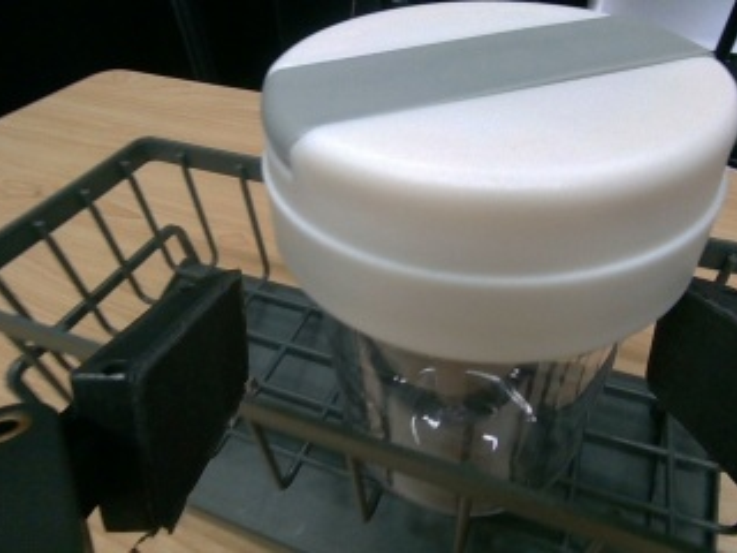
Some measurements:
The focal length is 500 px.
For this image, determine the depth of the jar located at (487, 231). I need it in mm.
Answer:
63 mm.
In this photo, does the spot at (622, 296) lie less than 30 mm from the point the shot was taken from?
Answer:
No.
